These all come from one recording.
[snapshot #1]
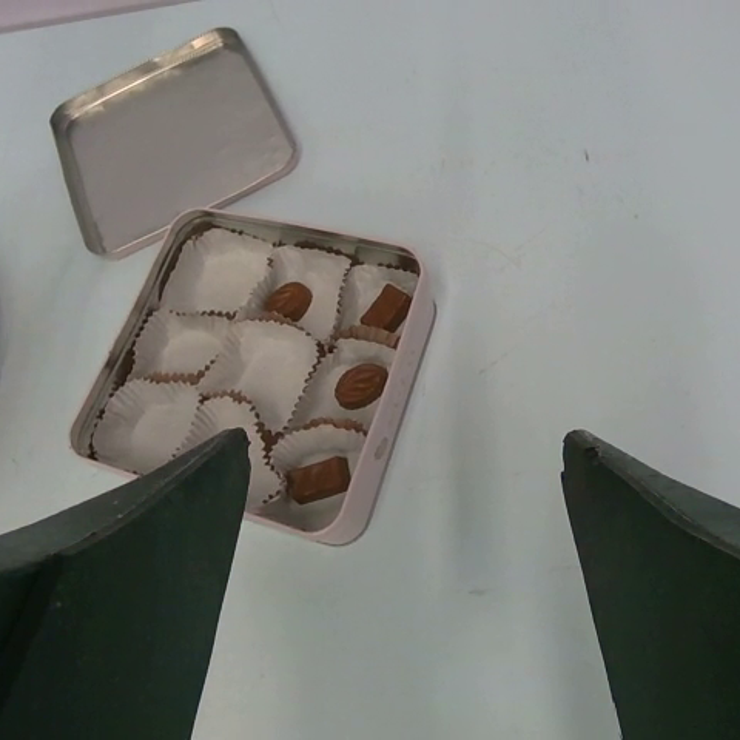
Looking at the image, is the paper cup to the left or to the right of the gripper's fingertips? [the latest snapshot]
Left

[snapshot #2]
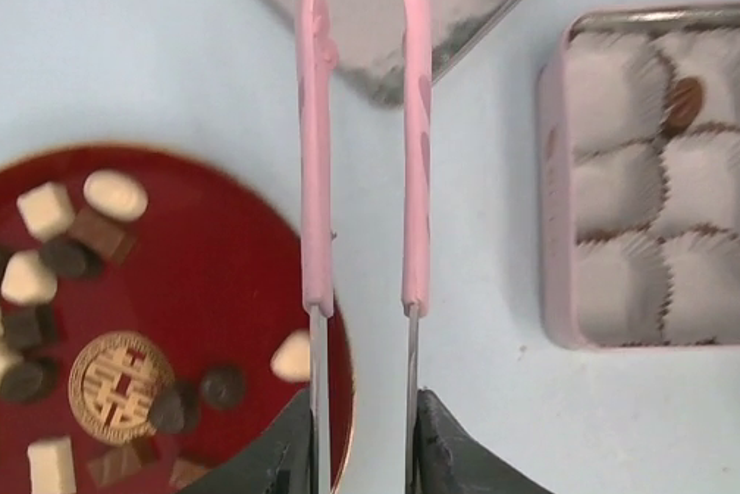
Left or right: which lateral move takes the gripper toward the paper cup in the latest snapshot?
Right

